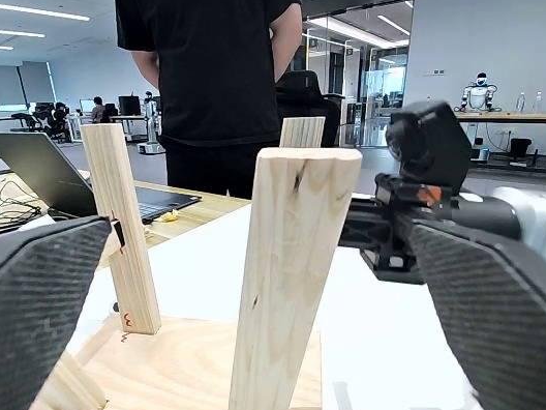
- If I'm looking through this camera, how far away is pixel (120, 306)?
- Roughly 0.299 meters from the viewpoint.
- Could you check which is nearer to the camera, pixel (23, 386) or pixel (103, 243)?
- That's pixel (23, 386).
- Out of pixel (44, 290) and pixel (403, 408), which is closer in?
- It looks like pixel (44, 290) is nearer.
